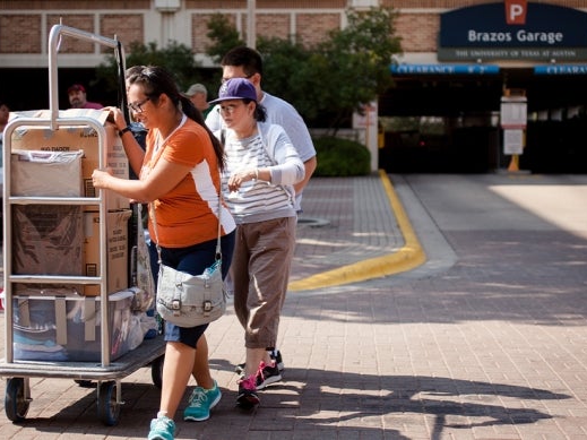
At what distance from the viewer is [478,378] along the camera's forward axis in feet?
21.8

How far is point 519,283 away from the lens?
1115 centimetres

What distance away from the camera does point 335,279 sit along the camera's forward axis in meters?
11.2

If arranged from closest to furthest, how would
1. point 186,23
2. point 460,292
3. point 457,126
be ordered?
point 460,292, point 186,23, point 457,126

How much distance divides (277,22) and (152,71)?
27837 mm

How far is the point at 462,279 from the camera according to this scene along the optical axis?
11434mm

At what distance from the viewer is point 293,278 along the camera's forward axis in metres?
11.0

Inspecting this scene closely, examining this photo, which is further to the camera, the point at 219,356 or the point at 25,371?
the point at 219,356

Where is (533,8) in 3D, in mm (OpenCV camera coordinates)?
(7352, -6490, 32859)

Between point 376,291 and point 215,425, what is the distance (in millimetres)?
5291

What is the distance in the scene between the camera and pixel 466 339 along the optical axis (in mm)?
7997

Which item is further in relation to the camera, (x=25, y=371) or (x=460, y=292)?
(x=460, y=292)

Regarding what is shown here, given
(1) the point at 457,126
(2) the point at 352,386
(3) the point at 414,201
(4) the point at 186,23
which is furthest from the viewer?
(1) the point at 457,126

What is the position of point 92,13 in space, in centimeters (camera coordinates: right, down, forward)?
(-615, -633, 3228)

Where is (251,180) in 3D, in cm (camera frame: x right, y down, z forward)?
(-23, -21, 576)

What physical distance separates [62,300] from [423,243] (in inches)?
397

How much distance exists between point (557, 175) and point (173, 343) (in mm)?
27583

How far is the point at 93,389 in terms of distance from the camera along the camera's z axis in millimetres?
6241

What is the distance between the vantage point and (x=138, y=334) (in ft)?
19.2

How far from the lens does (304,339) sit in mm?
8031

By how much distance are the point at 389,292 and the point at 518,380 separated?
4.01 m

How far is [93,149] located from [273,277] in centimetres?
132

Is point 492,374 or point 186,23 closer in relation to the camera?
point 492,374
